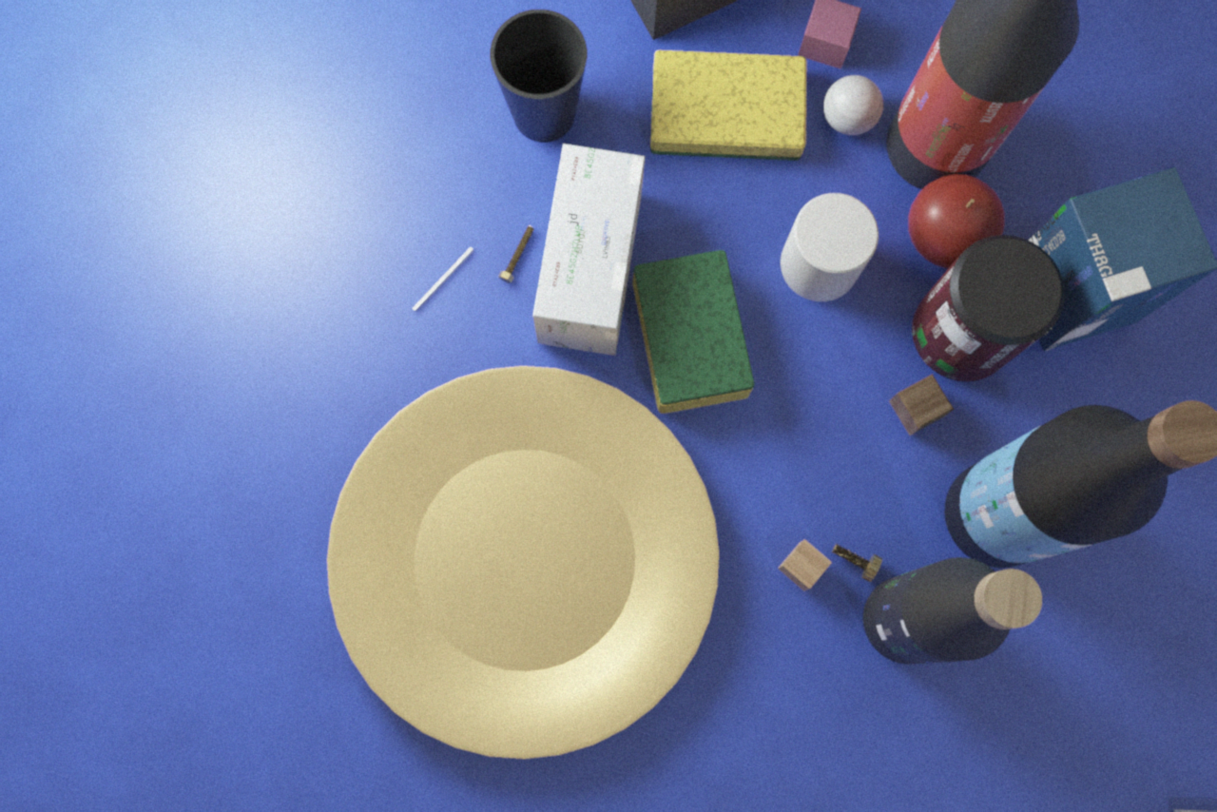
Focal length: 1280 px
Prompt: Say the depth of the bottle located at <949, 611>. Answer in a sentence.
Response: That's 28 in.

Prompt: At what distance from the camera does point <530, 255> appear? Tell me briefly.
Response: Roughly 37 in.

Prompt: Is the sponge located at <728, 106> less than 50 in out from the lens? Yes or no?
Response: yes

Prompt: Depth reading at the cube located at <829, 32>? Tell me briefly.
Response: Close to 37 in.

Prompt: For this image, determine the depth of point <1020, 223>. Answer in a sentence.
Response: Its depth is about 37 in.

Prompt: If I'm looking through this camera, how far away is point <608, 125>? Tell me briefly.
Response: Approximately 38 in.

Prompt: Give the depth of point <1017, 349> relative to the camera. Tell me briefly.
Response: Estimated at 33 in.

